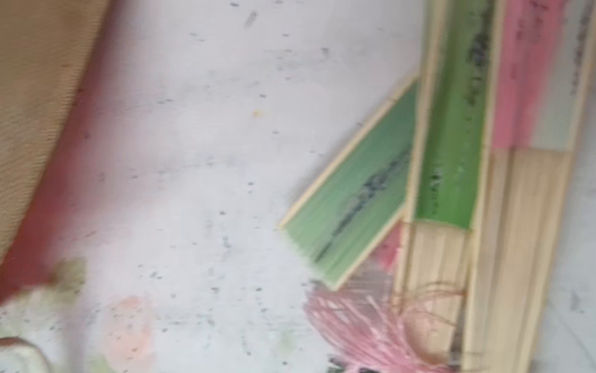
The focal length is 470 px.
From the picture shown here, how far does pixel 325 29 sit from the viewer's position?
24.4cm

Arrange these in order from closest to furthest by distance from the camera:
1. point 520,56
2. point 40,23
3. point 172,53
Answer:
point 520,56, point 40,23, point 172,53

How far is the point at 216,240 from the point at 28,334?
0.171m

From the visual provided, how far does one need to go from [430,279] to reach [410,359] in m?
0.033

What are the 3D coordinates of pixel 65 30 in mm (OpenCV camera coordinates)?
(-130, -81, 241)

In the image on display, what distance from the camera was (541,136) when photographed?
0.647ft

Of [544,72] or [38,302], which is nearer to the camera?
[544,72]

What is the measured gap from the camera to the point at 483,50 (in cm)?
19.6

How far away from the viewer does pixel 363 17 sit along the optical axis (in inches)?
9.35

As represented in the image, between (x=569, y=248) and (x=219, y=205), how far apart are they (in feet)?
0.529

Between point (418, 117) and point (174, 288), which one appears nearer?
point (418, 117)

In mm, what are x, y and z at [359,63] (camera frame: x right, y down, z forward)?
(28, -57, 238)

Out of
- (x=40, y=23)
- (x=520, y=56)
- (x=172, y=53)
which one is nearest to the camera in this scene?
(x=520, y=56)

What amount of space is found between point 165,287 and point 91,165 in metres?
0.094

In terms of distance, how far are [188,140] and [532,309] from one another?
184mm

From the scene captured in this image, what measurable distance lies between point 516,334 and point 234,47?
18.6 centimetres

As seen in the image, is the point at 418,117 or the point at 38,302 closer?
the point at 418,117

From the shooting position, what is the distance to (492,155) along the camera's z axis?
0.197 m

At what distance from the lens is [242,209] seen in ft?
0.846

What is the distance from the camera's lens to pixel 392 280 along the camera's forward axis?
22.6cm

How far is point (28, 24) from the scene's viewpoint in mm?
227

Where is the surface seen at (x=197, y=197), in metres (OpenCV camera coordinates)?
(-0.060, 0.006, 0.268)

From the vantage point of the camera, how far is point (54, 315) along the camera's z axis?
1.006 feet
